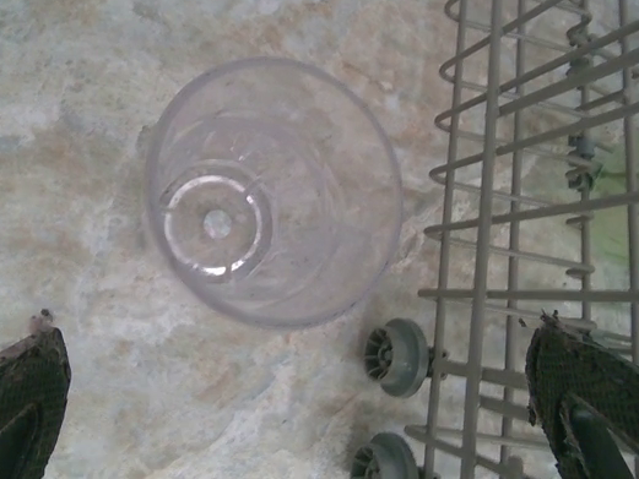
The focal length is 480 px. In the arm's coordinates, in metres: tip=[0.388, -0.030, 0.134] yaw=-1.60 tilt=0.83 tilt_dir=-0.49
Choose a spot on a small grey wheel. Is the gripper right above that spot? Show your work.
Small grey wheel: at (396, 357)
Where the gripper would land: (172, 328)
Offset right in the image ≈ 0.094 m
Offset up in the image ≈ -0.014 m
Image right, in the arm's axes = (cos(yaw), sin(yaw)) = (cos(-1.60), sin(-1.60)) = (-0.029, -1.000)
Image up, in the arm's axes = (-sin(yaw), cos(yaw)) = (1.000, -0.029)
Move = offset right × image right + offset up × image up = 0.094 × (-0.029, -1.000) + (-0.014) × (1.000, -0.029) = (-0.017, -0.094) m
Goal = tip + move = (0.388, -0.030) + (-0.017, -0.094) = (0.371, -0.124) m
Length of the move = √((-0.017)² + (-0.094)²) = 0.096 m
Lined up (within 0.02 m)? 0.096 ≥ 0.02, so no
